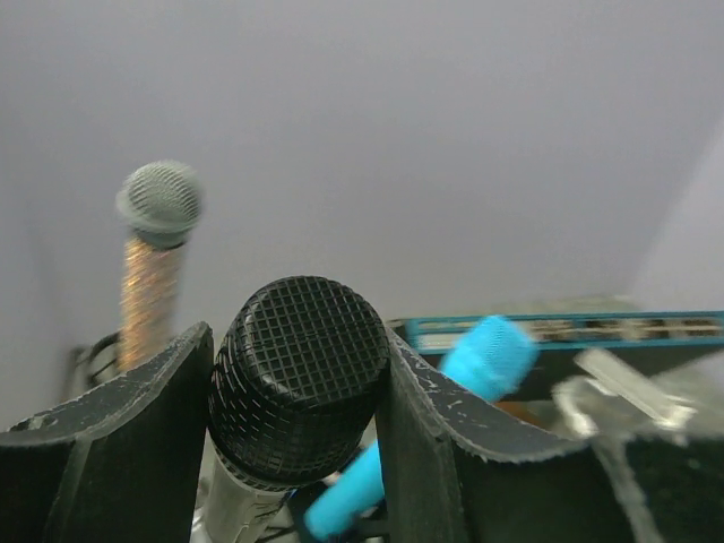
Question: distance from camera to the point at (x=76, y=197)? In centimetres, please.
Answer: 70.5 centimetres

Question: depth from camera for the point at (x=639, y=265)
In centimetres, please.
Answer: 112.5 centimetres

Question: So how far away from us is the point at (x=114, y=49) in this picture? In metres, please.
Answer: 0.607 metres

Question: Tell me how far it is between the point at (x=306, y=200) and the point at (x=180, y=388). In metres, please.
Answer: 0.734 metres

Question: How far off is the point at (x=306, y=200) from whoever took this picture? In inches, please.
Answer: 32.0 inches

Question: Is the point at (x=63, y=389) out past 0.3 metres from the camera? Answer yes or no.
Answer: yes

